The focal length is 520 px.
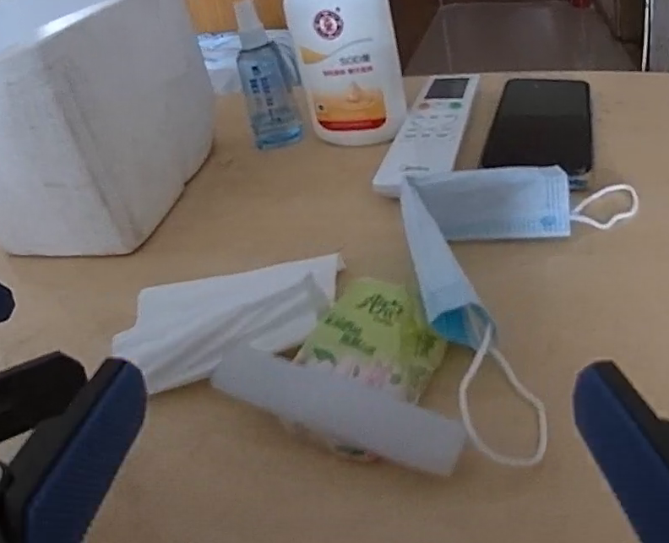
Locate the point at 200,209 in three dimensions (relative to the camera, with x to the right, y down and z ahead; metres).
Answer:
(-0.101, -0.046, 0.380)

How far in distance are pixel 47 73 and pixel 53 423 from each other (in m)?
0.256

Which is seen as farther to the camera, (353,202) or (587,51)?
(587,51)

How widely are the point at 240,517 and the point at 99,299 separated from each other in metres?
0.193

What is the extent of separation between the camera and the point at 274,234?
0.335m

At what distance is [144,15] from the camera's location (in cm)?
33.2

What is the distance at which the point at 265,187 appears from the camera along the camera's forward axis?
0.385 meters

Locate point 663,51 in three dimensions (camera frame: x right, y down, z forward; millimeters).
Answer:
(1345, -869, 1660)

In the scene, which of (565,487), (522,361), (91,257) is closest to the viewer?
(565,487)

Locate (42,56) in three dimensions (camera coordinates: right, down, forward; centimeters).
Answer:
(-17.5, -12.1, 25.1)

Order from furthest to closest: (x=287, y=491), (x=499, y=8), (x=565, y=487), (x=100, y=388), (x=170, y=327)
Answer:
1. (x=499, y=8)
2. (x=170, y=327)
3. (x=287, y=491)
4. (x=565, y=487)
5. (x=100, y=388)

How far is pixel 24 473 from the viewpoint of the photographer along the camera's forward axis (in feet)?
0.232

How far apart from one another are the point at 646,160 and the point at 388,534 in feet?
0.960

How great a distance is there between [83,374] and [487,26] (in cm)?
347.0

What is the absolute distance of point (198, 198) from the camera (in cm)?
39.8

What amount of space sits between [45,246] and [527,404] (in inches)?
14.21

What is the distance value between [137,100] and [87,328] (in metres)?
0.164

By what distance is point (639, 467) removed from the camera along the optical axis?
0.077 meters

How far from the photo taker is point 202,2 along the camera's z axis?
5.360 feet

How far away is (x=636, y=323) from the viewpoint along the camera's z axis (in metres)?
0.214

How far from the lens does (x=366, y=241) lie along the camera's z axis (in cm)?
30.9

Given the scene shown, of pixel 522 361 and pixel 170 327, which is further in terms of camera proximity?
pixel 170 327
